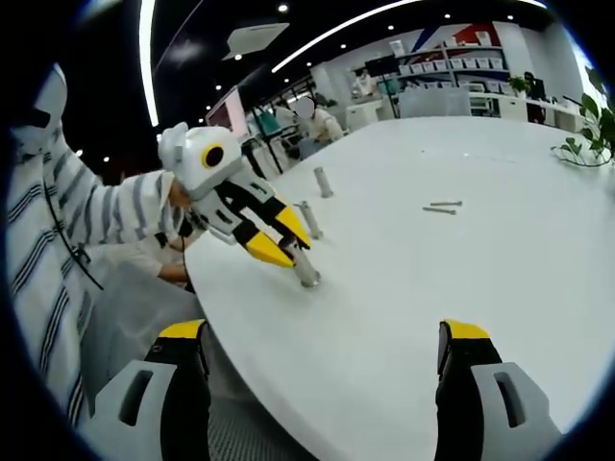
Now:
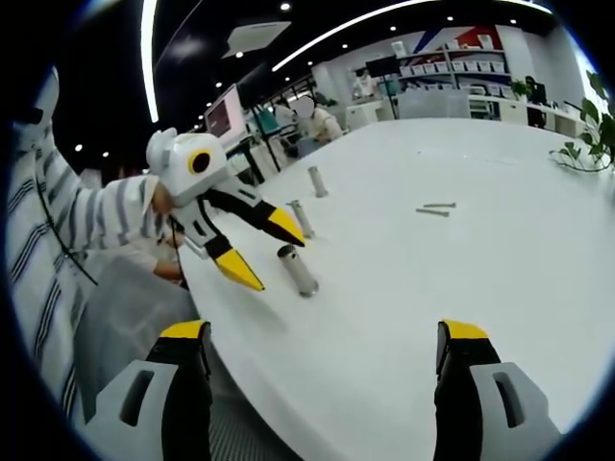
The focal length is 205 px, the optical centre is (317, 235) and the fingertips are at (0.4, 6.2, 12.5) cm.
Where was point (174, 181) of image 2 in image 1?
[188, 175]
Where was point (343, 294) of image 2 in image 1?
[350, 292]
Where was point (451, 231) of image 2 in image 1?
[455, 230]
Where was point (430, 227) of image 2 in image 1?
[434, 226]
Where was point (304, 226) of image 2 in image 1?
[311, 227]
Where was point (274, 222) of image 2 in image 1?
[281, 222]
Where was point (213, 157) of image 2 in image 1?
[227, 151]
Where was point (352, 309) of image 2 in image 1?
[358, 307]
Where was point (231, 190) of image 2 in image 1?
[244, 184]
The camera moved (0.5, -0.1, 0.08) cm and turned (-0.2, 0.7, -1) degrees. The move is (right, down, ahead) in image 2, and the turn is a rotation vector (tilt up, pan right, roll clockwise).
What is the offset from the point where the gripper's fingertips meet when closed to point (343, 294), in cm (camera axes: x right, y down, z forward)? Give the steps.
Match in image 1: (350, 292)
Lens distortion: small
With the camera's turn undone = (350, 292) rotated by (0.2, -0.7, 1) degrees = (346, 292)
Disparity in x = 346 − 343 = 3 px, too small to triangulate
Depth by eye ≈ 21.3 cm
Right of the camera ≈ 2.8 cm
Down from the camera ≈ 6.4 cm
Offset = (right, down, depth) − fingertips = (2.8, 6.4, 21.3) − (0.4, 6.2, 12.5) = (2.4, 0.2, 8.8) cm
Would the fingertips close on that exact spot? no
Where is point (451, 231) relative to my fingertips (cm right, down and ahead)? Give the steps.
Match in image 1: (455, 230)
Lens distortion: too large to triangulate
Depth by eye ≈ 22.1 cm
Right of the camera ≈ 17.0 cm
Down from the camera ≈ -0.4 cm
Offset = (right, down, depth) − fingertips = (17.0, -0.4, 22.1) − (0.4, 6.2, 12.5) = (16.6, -6.6, 9.6) cm
Would the fingertips close on that exact spot? no
